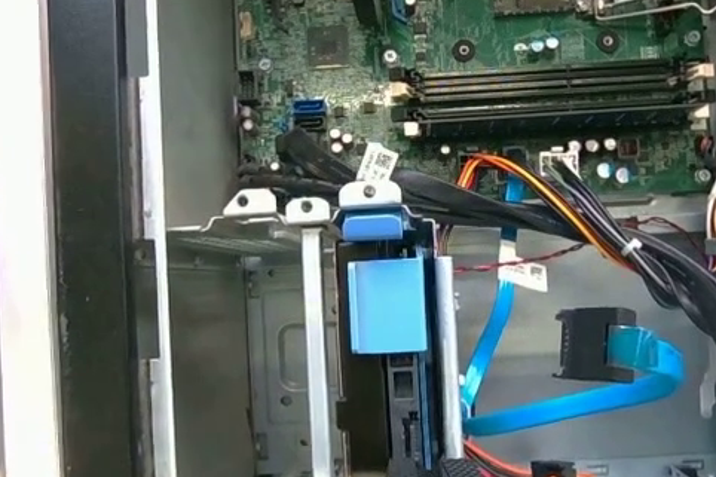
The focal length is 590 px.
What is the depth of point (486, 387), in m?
0.32
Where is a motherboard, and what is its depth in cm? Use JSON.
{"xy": [427, 27], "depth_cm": 30.7}
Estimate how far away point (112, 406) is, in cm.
15.0
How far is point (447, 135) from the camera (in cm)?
29.5
